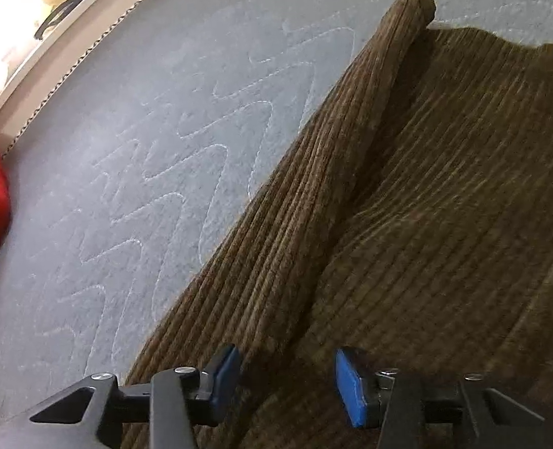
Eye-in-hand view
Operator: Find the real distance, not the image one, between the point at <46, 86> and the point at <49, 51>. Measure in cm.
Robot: Straight line: 10.7 centimetres.
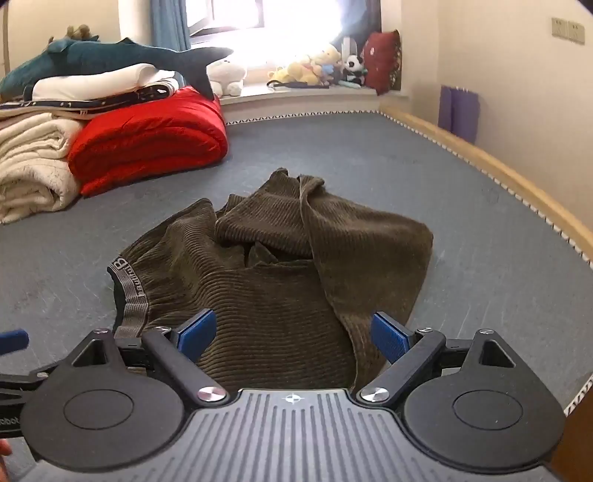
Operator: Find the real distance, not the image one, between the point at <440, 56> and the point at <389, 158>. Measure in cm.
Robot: Straight line: 100.1 centimetres.
